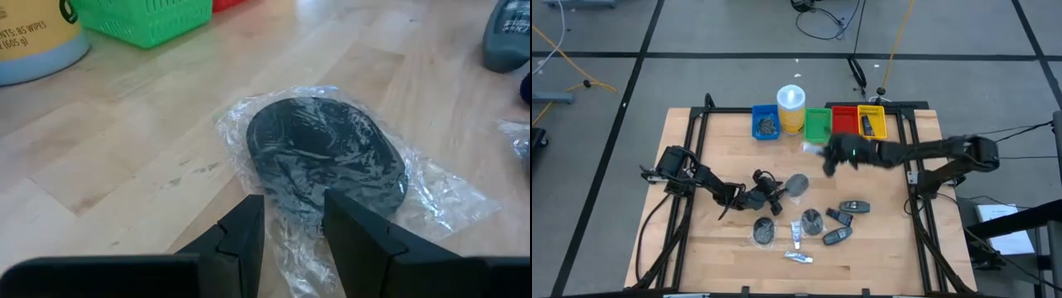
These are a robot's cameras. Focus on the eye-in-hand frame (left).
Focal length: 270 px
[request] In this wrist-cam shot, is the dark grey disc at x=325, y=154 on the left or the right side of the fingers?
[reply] Right
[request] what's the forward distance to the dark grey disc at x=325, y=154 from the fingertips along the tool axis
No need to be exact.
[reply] Around 4 centimetres
